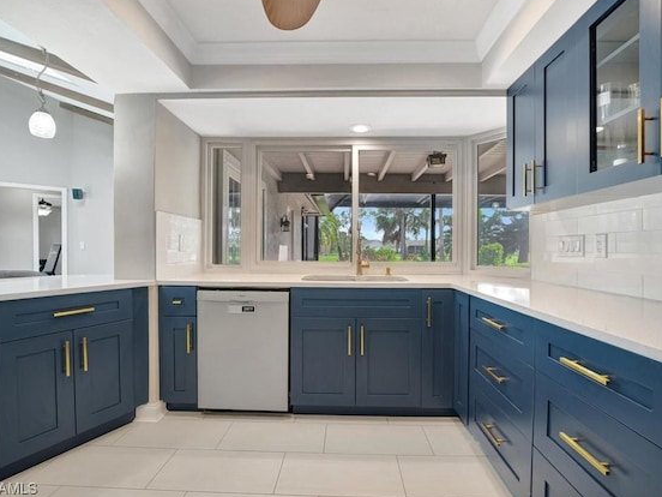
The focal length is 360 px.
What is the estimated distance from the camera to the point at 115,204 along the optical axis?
2.39 metres

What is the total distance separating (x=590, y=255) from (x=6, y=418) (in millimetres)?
2947

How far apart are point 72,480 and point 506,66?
10.0 feet

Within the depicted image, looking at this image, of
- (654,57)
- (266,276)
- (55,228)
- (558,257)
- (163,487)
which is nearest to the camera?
(654,57)

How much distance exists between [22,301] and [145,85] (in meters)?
1.43

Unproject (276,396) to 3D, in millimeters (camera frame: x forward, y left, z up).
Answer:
(2355, 358, -977)

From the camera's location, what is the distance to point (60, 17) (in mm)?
1626

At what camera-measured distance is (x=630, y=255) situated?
5.21 ft

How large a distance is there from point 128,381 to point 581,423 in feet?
7.72

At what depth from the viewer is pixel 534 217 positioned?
2.42 meters

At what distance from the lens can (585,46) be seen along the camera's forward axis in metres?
1.47

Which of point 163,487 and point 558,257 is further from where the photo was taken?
point 558,257

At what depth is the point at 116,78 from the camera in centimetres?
219

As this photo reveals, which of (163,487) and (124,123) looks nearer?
(163,487)

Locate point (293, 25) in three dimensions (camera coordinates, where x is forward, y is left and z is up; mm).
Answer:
(1268, 134, 792)

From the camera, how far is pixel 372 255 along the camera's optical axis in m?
3.09

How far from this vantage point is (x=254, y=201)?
3091 mm

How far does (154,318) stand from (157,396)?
52cm

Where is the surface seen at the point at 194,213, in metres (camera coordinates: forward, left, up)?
(2.97, 1.13, 0.29)

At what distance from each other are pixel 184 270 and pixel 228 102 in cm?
128

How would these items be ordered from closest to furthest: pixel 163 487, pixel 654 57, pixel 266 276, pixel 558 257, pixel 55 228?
1. pixel 654 57
2. pixel 163 487
3. pixel 558 257
4. pixel 266 276
5. pixel 55 228

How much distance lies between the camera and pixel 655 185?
1.28 meters

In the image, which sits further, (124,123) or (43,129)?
(43,129)
